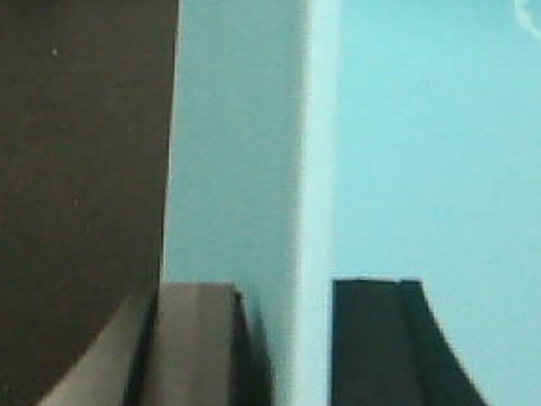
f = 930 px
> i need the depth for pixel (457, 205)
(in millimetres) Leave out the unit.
224
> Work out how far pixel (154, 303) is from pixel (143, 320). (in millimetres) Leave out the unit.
4
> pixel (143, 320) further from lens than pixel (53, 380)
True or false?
false
